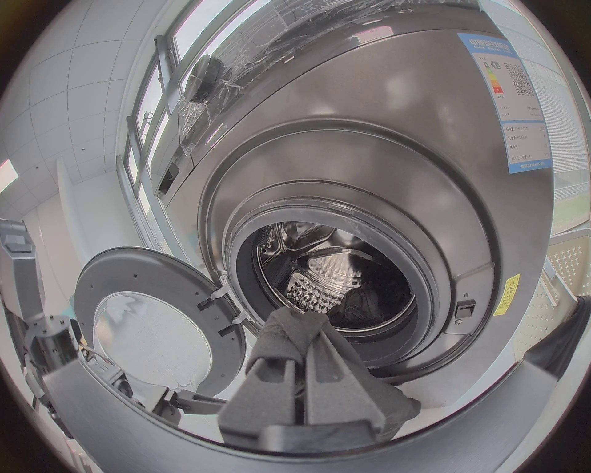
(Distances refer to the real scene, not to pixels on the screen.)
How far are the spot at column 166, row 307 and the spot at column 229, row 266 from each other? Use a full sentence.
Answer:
The vector from the spot at column 166, row 307 to the spot at column 229, row 266 has a length of 6 inches.
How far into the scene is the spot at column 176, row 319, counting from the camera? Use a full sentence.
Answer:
The picture puts the spot at column 176, row 319 at a depth of 10 inches.
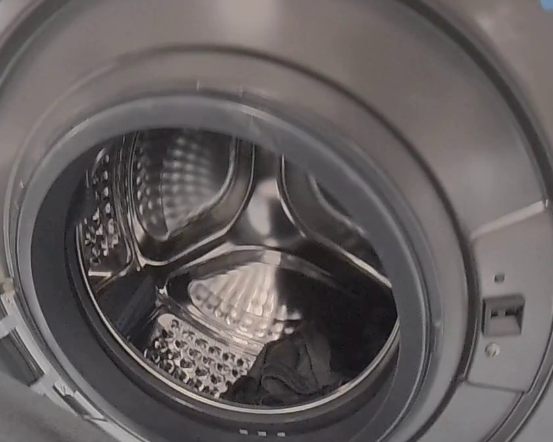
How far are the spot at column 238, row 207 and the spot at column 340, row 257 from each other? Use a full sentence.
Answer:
The vector from the spot at column 238, row 207 to the spot at column 340, row 257 has a length of 6 inches.
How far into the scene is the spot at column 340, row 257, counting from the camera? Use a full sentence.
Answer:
The picture puts the spot at column 340, row 257 at a depth of 19 inches.
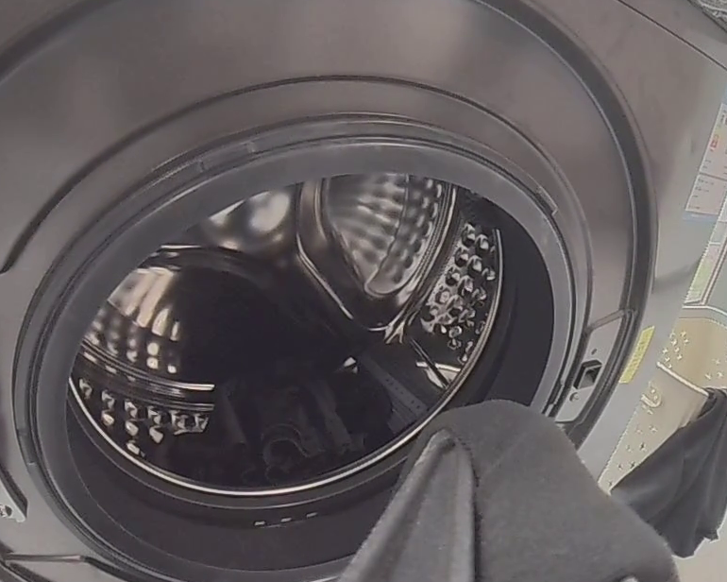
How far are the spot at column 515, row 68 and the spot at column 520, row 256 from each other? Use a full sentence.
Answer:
The vector from the spot at column 515, row 68 to the spot at column 520, row 256 has a length of 5 inches.
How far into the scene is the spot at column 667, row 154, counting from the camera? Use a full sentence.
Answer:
The picture puts the spot at column 667, row 154 at a depth of 10 inches.
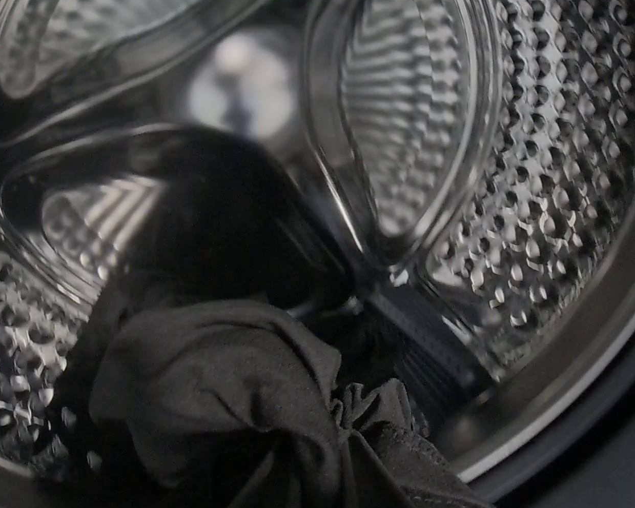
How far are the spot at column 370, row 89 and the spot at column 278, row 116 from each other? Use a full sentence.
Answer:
The vector from the spot at column 370, row 89 to the spot at column 278, row 116 has a length of 4 inches.
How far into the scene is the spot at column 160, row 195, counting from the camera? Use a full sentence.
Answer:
The picture puts the spot at column 160, row 195 at a depth of 8 inches.
